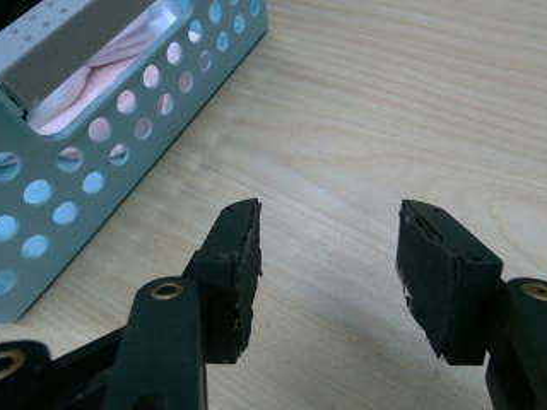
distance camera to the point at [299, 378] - 12.5 centimetres
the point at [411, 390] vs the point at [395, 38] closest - the point at [411, 390]
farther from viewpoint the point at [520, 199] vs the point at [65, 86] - the point at [65, 86]
